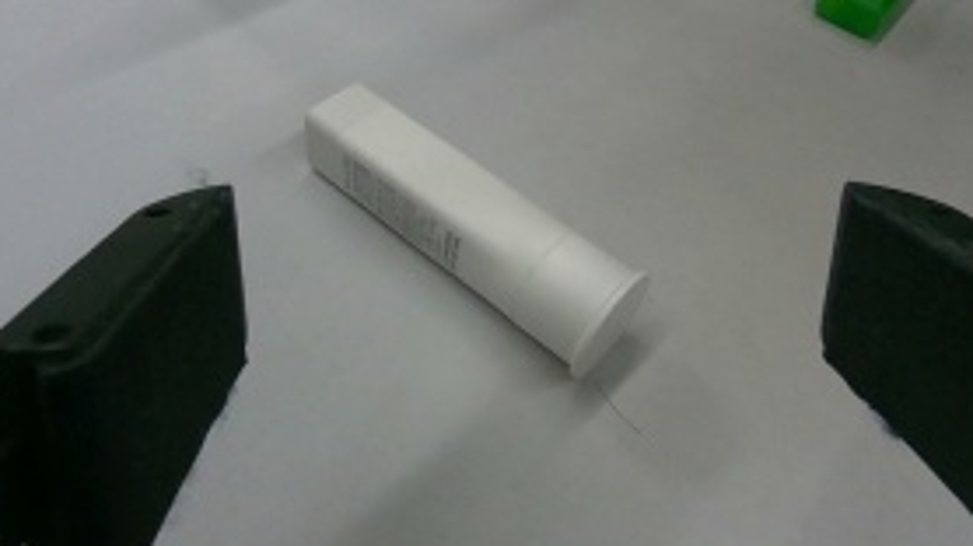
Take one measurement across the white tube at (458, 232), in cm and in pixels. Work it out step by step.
Physical span ≈ 2.3 cm
Edge pixels: (436, 261), (499, 181)
Span in the image = √((499 − 436)² + (261 − 181)²) = 102 px
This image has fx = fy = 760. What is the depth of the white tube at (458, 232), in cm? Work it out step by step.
Distance = focal length × physical span / span in the image = 760 × 2.3 / 102 = 17.1 cm
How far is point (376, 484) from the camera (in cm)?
14.3
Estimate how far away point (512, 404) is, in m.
0.16
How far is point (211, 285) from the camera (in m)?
0.09
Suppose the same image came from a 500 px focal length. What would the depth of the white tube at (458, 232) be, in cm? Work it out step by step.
Distance = focal length × physical span / span in the image = 500 × 2.3 / 102 = 11.3 cm
